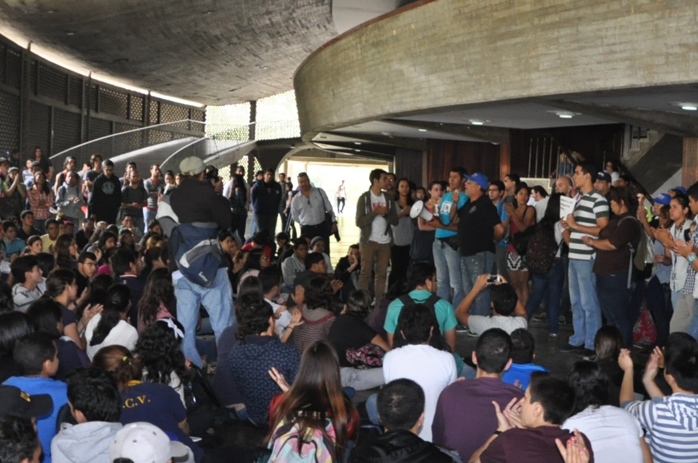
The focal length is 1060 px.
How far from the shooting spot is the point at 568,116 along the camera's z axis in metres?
16.6

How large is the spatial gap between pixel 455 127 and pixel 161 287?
44.3ft

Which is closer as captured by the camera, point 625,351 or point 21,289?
point 625,351

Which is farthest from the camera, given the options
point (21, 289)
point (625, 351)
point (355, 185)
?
point (355, 185)

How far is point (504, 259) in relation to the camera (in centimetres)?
1426

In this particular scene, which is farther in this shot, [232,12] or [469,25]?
[232,12]

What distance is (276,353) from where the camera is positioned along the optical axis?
678cm

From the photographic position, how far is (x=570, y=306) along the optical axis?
44.6 ft

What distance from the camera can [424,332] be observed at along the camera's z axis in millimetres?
6540

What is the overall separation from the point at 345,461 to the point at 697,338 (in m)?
4.75

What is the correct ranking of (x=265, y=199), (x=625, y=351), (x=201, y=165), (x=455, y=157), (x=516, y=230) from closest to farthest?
(x=625, y=351), (x=516, y=230), (x=265, y=199), (x=455, y=157), (x=201, y=165)

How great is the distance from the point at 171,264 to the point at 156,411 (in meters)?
5.41

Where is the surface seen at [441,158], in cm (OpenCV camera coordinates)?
(239, -185, 2707)

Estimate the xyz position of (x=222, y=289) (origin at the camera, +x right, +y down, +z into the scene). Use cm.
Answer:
(-120, 56, 1021)

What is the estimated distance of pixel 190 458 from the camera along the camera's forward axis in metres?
4.89

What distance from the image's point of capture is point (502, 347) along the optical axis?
5641 millimetres

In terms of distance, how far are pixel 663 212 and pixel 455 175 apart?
3032mm

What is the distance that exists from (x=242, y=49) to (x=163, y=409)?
3097 centimetres

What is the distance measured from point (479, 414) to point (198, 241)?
554cm

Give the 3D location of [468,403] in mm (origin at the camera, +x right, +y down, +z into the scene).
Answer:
(626, 904, 5484)

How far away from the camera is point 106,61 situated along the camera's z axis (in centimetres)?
3675

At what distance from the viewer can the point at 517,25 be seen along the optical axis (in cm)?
1312

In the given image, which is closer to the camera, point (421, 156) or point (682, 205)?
point (682, 205)
